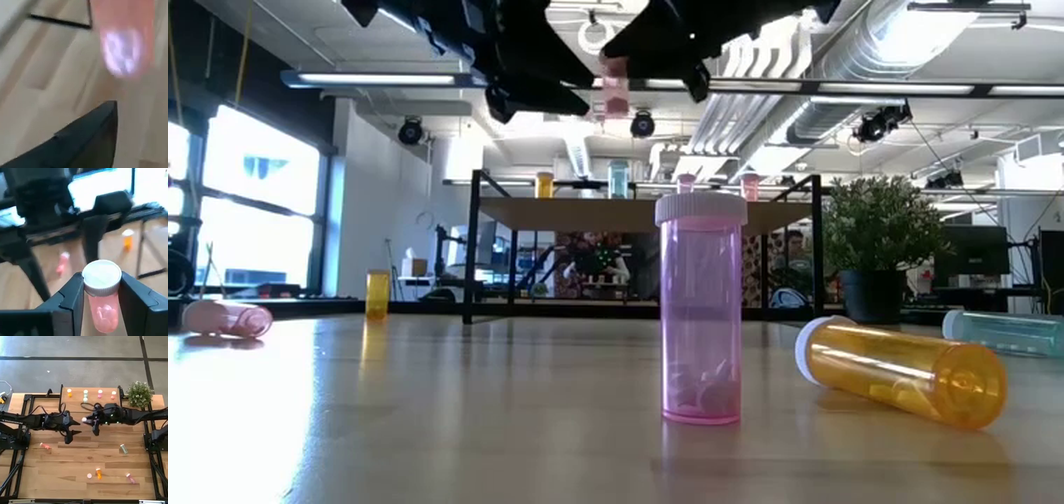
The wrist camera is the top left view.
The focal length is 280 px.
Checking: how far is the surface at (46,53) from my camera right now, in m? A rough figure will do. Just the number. 0.43
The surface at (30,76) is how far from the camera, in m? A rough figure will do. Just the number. 0.40
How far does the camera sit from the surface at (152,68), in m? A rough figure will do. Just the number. 0.39
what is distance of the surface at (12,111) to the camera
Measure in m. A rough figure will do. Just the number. 0.37
